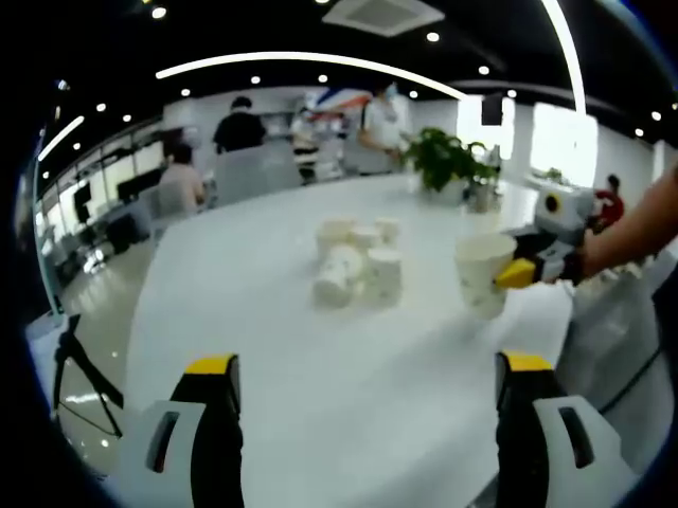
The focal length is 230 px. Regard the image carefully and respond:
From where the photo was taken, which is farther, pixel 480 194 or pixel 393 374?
pixel 480 194

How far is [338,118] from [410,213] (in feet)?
16.289

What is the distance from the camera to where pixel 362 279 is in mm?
372

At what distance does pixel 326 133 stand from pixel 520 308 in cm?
525.8

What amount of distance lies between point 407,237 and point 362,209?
0.262 m

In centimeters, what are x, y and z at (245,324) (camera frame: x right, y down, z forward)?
(-18.0, 9.9, 30.5)

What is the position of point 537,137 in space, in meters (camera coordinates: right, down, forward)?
(3.759, -2.640, 3.180)

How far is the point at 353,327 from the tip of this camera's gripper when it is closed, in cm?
19.2

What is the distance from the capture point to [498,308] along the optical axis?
0.219m

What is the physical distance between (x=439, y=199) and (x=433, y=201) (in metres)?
0.026

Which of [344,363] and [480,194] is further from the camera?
[480,194]

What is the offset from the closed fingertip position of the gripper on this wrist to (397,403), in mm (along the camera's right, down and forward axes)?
(41, 105, 83)

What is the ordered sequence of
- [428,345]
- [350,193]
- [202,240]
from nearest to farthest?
[428,345] → [202,240] → [350,193]

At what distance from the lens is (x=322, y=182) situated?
8.684 feet

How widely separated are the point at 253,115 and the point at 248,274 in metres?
2.123

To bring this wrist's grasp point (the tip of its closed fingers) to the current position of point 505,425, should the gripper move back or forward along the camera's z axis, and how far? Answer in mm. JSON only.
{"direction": "back", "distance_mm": 72}

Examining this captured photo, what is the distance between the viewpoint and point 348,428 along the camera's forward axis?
183 mm

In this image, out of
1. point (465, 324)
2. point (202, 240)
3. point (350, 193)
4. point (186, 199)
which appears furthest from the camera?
point (186, 199)

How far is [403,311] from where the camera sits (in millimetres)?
337

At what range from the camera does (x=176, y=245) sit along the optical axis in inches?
21.92

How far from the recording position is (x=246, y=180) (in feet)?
3.148

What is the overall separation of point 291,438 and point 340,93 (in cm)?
583.4

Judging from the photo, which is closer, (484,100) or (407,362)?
(407,362)

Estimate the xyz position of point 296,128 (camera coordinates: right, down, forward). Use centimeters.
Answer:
(-117.9, -235.8, 342.9)

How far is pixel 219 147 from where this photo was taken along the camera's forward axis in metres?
1.729

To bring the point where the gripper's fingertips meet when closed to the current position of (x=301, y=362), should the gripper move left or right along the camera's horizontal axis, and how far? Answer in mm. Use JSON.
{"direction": "left", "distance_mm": 73}

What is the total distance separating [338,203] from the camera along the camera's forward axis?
82.5 centimetres
